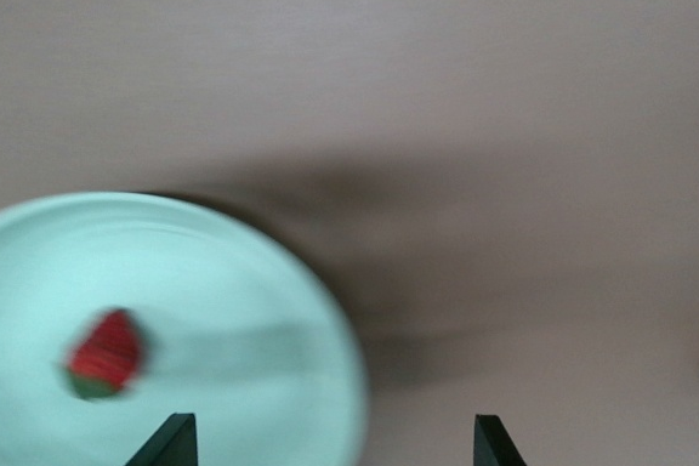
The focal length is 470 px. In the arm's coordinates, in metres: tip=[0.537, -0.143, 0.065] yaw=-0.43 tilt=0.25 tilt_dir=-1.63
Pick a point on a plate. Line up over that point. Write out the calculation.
Plate: pixel (254, 347)
Spot straight below the gripper: (332, 345)
Gap right in the image ≈ -0.038 m
Gap up in the image ≈ -0.006 m
Image right, in the arm's axes = (cos(yaw), sin(yaw)) = (cos(-0.43), sin(-0.43)) = (0.909, -0.417)
Image up, in the arm's axes = (-sin(yaw), cos(yaw)) = (0.417, 0.909)
Move = gap right × image right + gap up × image up = -0.038 × (0.909, -0.417) + (-0.006) × (0.417, 0.909) = (-0.037, 0.010) m
Goal = tip + move = (0.537, -0.143) + (-0.037, 0.010) = (0.500, -0.133) m
Distance to move = √((-0.037)² + 0.010²) = 0.038 m
Lined up already (within 0.02 m)? 0.038 ≥ 0.02, so no
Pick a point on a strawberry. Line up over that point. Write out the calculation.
Strawberry: pixel (104, 362)
Spot straight below the gripper: (332, 345)
Gap right in the image ≈ -0.097 m
Gap up in the image ≈ 0.003 m
Image right, in the arm's axes = (cos(yaw), sin(yaw)) = (cos(-0.43), sin(-0.43)) = (0.909, -0.417)
Image up, in the arm's axes = (-sin(yaw), cos(yaw)) = (0.417, 0.909)
Move = gap right × image right + gap up × image up = -0.097 × (0.909, -0.417) + 0.003 × (0.417, 0.909) = (-0.087, 0.043) m
Goal = tip + move = (0.537, -0.143) + (-0.087, 0.043) = (0.450, -0.100) m
Distance to move = √((-0.087)² + 0.043²) = 0.097 m
Lined up already (within 0.02 m)? 0.097 ≥ 0.02, so no
